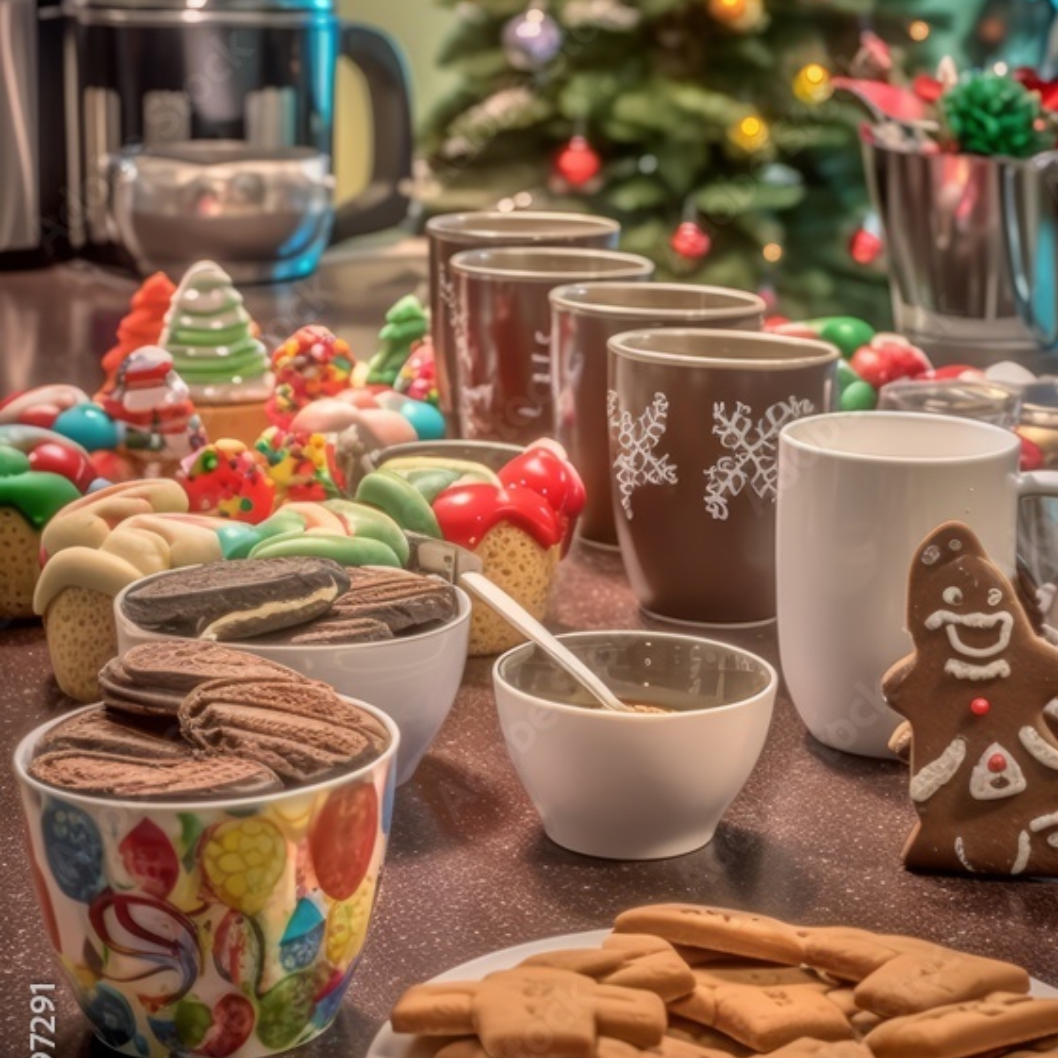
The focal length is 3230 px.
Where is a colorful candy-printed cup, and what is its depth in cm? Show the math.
Pixel: (210, 906)
Edges: (44, 921), (376, 891)
Span in pixels = sqrt((376 - 44)^2 + (921 - 891)^2) = 333 px
True span: about 9.9 cm
Distance = focal length * true span / span in pixels = 3230 * 9.9 / 333 = 96.0 cm
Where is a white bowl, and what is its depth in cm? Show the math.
Pixel: (366, 672)
Edges: (114, 615), (457, 691)
Span in pixels = sqrt((457 - 114)^2 + (691 - 615)^2) = 351 px
True span: about 12.3 cm
Distance = focal length * true span / span in pixels = 3230 * 12.3 / 351 = 113.2 cm
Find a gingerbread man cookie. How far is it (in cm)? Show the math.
Pixel: (985, 725)
Edges: (947, 525), (1015, 876)
Span in pixels = sqrt((1015 - 947)^2 + (876 - 525)^2) = 358 px
True span: about 12.3 cm
Distance = focal length * true span / span in pixels = 3230 * 12.3 / 358 = 111.0 cm
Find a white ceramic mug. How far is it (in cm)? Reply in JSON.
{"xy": [876, 542], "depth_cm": 119.4}
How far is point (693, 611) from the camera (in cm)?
137.9
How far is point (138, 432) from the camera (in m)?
1.478
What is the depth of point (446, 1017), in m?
0.925
